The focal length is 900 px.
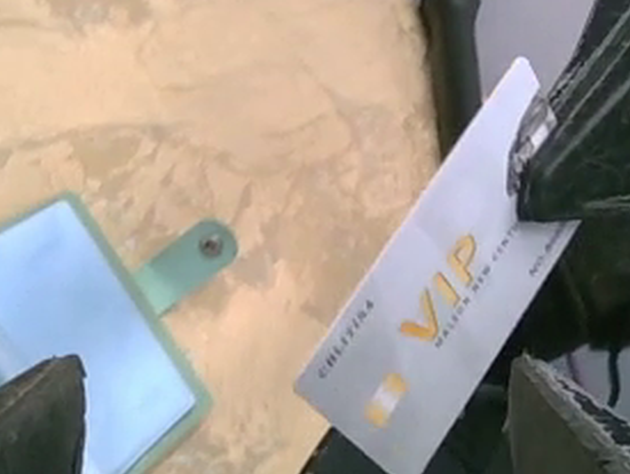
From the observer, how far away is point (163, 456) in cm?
34.2

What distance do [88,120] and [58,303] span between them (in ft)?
0.359

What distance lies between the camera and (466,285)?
0.195 metres

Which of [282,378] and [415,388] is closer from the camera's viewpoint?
[415,388]

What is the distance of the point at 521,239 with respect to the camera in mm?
204

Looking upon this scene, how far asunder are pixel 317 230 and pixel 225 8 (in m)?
0.148

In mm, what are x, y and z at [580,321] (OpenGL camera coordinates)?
(141, -45, -469)

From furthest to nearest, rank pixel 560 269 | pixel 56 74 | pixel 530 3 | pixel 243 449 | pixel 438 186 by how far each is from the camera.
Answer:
pixel 530 3 → pixel 560 269 → pixel 56 74 → pixel 243 449 → pixel 438 186

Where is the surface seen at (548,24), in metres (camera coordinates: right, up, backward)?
(0.194, 0.176, -0.733)

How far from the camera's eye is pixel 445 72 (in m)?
0.669

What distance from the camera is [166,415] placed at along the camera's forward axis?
0.336 meters

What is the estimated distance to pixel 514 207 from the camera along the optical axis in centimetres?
20.0

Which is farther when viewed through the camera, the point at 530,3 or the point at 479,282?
the point at 530,3

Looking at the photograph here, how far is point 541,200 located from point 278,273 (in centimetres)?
25.8

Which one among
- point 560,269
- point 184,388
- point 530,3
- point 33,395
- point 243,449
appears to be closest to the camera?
point 33,395

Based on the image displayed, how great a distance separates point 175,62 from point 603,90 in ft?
0.990

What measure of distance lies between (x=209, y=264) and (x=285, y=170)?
0.428 ft

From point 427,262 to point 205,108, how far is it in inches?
11.82

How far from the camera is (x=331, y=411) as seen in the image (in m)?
0.179

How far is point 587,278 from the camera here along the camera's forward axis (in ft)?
1.479

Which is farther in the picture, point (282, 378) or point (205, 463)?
point (282, 378)

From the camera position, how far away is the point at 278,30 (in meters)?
0.559

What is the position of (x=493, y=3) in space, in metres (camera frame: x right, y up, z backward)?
(0.150, 0.195, -0.742)
